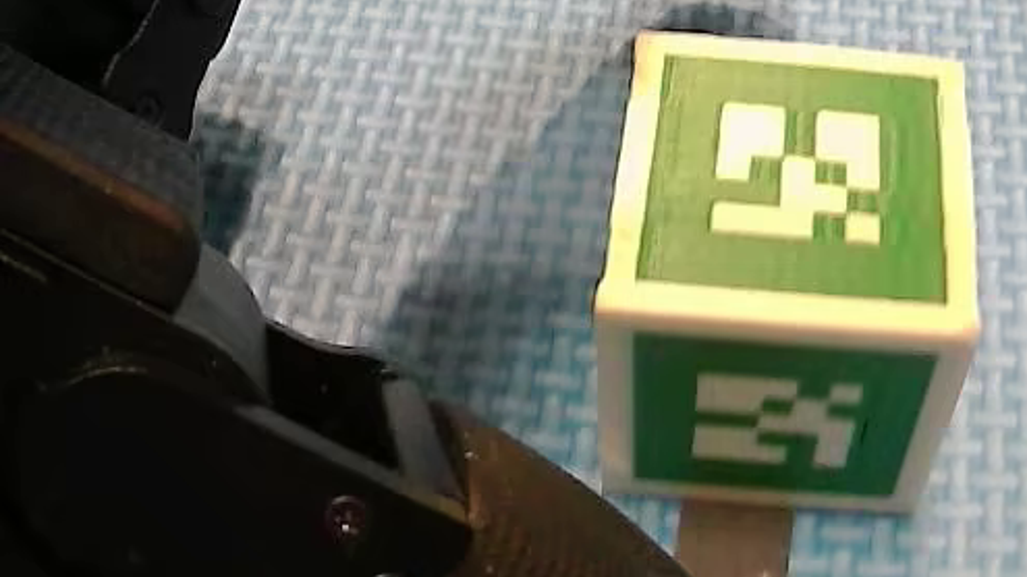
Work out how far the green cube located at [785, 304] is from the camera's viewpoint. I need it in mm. 117 mm
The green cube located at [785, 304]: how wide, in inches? 1.3 in
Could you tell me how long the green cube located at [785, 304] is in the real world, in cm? 4.6 cm
